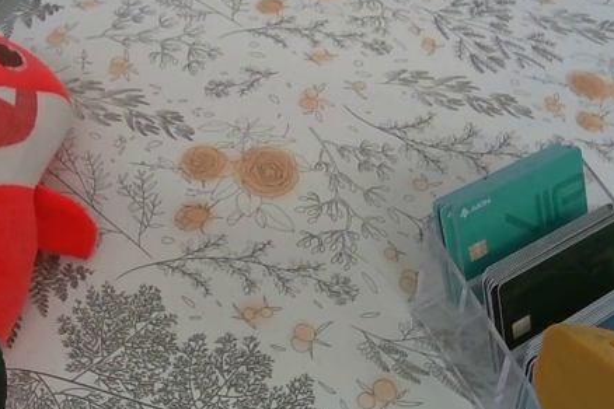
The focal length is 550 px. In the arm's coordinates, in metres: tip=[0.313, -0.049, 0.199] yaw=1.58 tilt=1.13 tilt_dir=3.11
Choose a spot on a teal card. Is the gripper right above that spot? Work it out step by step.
Teal card: pixel (510, 212)
Going straight down, the gripper lands: below the image
Error right in the image ≈ 0.130 m
Error up in the image ≈ 0.115 m
Image right, in the arm's axes = (cos(yaw), sin(yaw)) = (cos(1.58), sin(1.58)) = (-0.009, 1.000)
Image up, in the arm's axes = (-sin(yaw), cos(yaw)) = (-1.000, -0.009)
Move = error right · image right + error up · image up = 0.130 · (-0.009, 1.000) + 0.115 · (-1.000, -0.009) = (-0.116, 0.129) m
Goal = tip + move = (0.313, -0.049) + (-0.116, 0.129) = (0.197, 0.080) m
Length of the move = √((-0.116)² + 0.129²) = 0.173 m
Lined up (within 0.02 m)? 0.173 ≥ 0.02, so no
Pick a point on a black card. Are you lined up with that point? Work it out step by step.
Black card: pixel (558, 283)
Going straight down, the gripper lands: below the image
Error right in the image ≈ 0.148 m
Error up in the image ≈ 0.083 m
Image right, in the arm's axes = (cos(yaw), sin(yaw)) = (cos(1.58), sin(1.58)) = (-0.009, 1.000)
Image up, in the arm's axes = (-sin(yaw), cos(yaw)) = (-1.000, -0.009)
Move = error right · image right + error up · image up = 0.148 · (-0.009, 1.000) + 0.083 · (-1.000, -0.009) = (-0.084, 0.147) m
Goal = tip + move = (0.313, -0.049) + (-0.084, 0.147) = (0.229, 0.098) m
Length of the move = √((-0.084)² + 0.147²) = 0.169 m
Lined up (within 0.02 m)? 0.169 ≥ 0.02, so no
